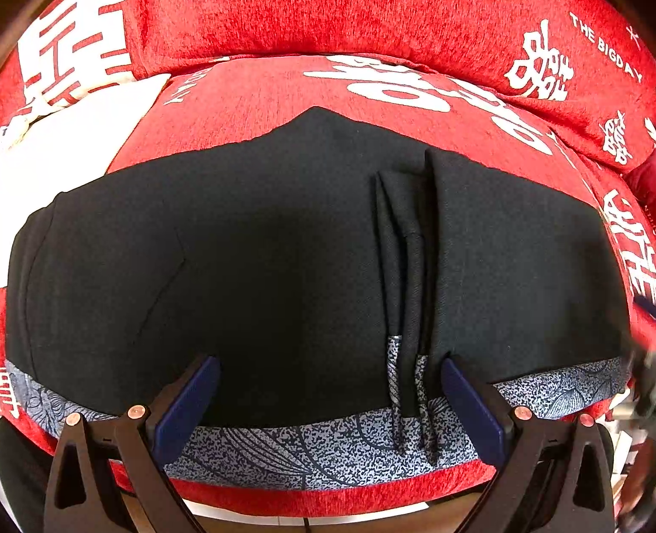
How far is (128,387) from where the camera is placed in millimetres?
93

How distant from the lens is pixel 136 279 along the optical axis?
112mm

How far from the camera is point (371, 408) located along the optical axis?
0.099m

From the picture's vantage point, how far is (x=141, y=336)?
102 millimetres

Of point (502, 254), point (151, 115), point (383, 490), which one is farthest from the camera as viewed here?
point (151, 115)

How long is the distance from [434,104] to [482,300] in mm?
244

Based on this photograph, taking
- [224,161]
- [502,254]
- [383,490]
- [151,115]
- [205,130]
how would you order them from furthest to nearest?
1. [151,115]
2. [205,130]
3. [224,161]
4. [502,254]
5. [383,490]

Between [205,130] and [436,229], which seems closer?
[436,229]

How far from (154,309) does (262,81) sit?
268mm

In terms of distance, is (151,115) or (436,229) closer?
(436,229)

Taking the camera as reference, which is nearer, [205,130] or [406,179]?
[406,179]

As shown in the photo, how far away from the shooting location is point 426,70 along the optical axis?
0.312 metres

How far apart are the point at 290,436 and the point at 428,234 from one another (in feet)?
0.358

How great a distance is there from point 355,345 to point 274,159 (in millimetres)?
109

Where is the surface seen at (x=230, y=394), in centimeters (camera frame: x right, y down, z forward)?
(-4.1, 5.4, 9.6)

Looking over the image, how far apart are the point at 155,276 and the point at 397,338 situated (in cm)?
12.2

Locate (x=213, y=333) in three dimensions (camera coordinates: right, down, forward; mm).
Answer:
(-51, 29, 106)

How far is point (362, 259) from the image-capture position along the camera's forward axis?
0.400 feet

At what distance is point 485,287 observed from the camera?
0.109 metres

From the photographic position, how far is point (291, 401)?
3.84 inches

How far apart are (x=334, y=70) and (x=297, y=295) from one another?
0.303 m

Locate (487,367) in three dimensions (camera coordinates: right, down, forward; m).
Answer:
(0.078, 0.048, 0.104)

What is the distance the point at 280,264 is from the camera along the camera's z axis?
0.119 meters
